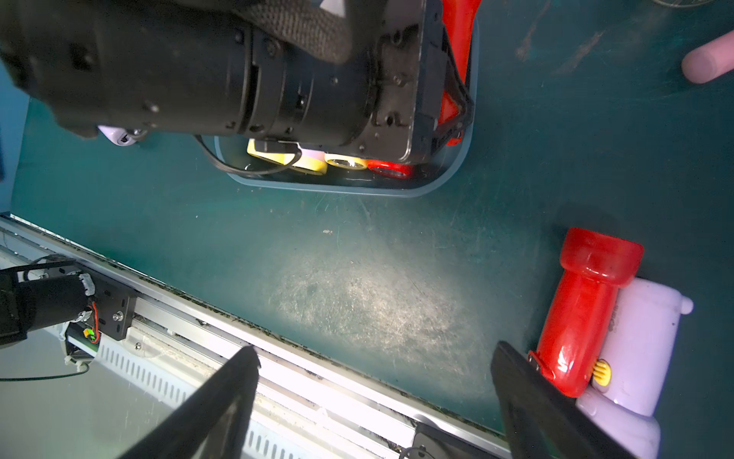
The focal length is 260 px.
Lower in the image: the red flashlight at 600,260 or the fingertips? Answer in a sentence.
The fingertips are lower in the image.
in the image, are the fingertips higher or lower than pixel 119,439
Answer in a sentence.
The fingertips are higher in the image.
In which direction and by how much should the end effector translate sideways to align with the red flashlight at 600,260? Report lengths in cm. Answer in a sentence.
I need to move sideways to line up with the red flashlight at 600,260, and the move is 17.4 cm to the right.
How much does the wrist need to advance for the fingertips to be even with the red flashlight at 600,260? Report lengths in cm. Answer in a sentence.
Looking down the gripper's axis, the fingertips are behind the red flashlight at 600,260 by 9.8 cm.
